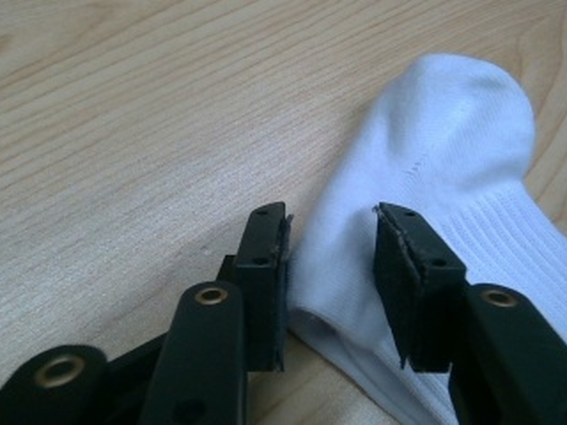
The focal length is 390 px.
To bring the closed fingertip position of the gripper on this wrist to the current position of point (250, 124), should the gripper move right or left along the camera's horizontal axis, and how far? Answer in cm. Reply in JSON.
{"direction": "left", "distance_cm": 2.4}

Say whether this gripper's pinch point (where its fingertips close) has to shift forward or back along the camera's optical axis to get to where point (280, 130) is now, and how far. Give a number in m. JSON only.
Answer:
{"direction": "forward", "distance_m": 0.018}

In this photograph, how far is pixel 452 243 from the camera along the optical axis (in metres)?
0.11

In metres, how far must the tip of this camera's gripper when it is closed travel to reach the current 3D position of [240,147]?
0.04

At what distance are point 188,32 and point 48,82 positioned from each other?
5.0cm

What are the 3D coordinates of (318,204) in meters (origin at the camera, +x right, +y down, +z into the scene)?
(0.009, -0.002, 0.104)

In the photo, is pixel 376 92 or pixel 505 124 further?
pixel 376 92

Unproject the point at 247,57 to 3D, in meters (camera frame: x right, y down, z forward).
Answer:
(-0.013, -0.057, 0.141)

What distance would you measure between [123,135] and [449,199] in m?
0.10

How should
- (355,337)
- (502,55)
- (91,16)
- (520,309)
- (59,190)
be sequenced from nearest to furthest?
(520,309), (355,337), (59,190), (91,16), (502,55)

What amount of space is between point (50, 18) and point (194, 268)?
0.325 ft

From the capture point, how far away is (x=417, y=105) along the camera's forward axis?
113mm

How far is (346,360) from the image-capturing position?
98 millimetres

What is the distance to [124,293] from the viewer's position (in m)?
0.10

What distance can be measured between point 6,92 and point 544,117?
202 millimetres

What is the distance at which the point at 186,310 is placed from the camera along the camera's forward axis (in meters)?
0.06

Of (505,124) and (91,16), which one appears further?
(91,16)

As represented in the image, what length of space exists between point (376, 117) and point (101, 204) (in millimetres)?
86

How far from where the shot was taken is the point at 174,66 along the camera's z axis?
0.13 m

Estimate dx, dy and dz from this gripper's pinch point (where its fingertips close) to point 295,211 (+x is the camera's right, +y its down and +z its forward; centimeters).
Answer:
(-0.9, -0.8, 0.6)

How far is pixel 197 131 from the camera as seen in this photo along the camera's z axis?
0.406 feet

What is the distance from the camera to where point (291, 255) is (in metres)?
0.10

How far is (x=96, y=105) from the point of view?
12.0 centimetres

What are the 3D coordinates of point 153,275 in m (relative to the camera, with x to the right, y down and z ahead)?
(-0.035, 0.017, 0.103)

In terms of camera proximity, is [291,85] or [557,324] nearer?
[557,324]

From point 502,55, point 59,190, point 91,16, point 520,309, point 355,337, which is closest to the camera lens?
point 520,309

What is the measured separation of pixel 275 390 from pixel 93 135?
8.9cm
